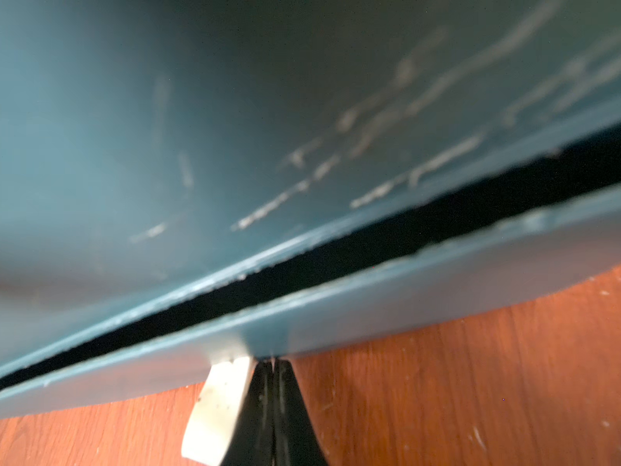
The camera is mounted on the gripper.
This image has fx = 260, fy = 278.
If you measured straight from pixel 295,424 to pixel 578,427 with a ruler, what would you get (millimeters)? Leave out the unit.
77

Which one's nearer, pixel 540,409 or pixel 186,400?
pixel 540,409

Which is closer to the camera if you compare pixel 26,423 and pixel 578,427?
pixel 578,427

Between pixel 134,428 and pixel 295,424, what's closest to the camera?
pixel 295,424

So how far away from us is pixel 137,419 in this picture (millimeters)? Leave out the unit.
125

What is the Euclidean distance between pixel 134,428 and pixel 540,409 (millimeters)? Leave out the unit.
167

